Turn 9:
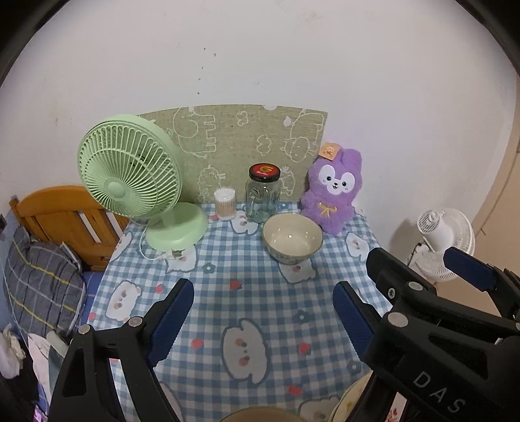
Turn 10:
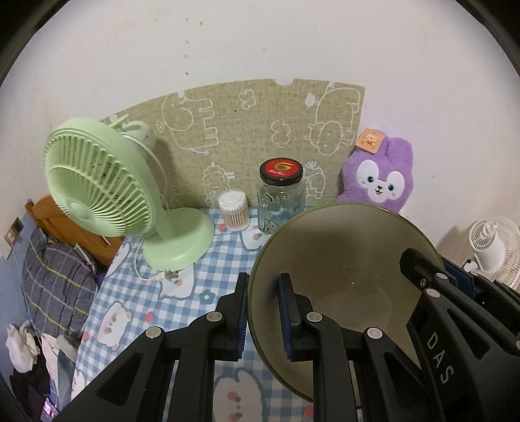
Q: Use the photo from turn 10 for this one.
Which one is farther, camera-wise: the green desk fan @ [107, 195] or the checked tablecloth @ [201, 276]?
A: The checked tablecloth.
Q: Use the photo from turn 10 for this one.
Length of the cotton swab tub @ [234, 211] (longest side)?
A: My estimate is 8.6 centimetres.
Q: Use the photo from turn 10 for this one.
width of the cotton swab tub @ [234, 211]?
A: Close to 5.4 centimetres.
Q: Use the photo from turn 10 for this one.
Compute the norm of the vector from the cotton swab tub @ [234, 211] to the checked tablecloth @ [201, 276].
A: Best guess: 13.6 centimetres.
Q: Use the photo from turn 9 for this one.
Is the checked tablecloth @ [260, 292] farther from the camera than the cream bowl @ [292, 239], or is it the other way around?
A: the cream bowl
